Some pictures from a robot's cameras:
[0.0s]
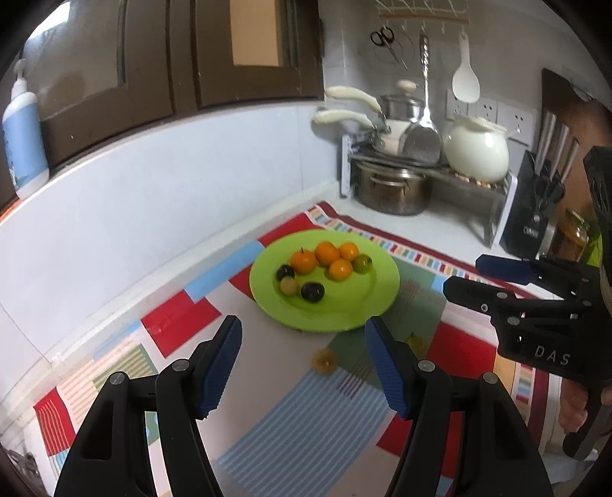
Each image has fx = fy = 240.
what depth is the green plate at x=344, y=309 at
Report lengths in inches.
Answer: 11.8
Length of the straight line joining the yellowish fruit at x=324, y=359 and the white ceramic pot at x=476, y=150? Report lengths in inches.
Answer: 17.6
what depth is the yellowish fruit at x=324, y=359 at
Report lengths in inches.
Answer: 9.0
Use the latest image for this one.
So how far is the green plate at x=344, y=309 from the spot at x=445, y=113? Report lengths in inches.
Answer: 23.3
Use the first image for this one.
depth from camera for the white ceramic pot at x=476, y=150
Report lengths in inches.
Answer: 12.6
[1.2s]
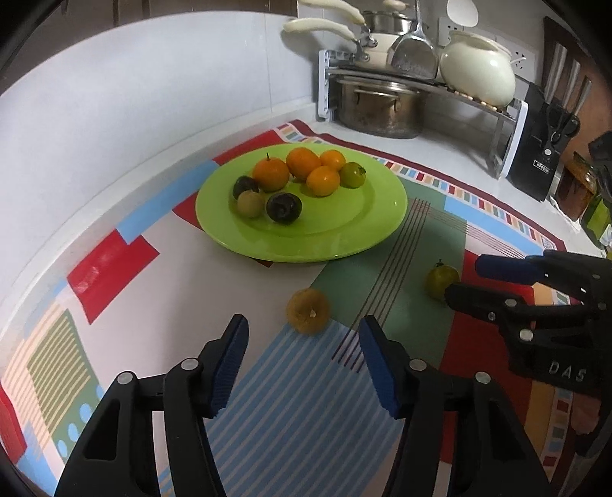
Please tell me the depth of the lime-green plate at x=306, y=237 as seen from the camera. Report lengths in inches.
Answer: 7.6
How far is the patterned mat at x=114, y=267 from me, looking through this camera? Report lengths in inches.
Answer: 7.3
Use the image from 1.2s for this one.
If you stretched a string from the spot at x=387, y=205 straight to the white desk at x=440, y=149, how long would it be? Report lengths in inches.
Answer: 12.0
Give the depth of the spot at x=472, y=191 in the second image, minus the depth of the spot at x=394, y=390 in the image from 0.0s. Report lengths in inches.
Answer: 8.0
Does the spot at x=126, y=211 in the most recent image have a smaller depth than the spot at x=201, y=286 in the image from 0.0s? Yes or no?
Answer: Yes
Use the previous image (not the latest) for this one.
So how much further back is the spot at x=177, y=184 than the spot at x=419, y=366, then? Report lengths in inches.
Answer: 8.3
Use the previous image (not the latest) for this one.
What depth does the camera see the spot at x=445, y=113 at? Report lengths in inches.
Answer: 18.2
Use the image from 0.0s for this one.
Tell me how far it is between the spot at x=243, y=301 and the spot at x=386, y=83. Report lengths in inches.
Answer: 24.4
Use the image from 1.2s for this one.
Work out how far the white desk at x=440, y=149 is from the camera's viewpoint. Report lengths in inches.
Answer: 14.9
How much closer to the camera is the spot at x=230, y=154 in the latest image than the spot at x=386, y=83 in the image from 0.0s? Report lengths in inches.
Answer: 6.4
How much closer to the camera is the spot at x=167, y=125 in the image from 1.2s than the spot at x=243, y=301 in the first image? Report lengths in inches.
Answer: 4.3
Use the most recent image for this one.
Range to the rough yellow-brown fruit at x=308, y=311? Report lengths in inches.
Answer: 5.4
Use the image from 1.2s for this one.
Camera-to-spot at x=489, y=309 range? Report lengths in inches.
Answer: 3.6
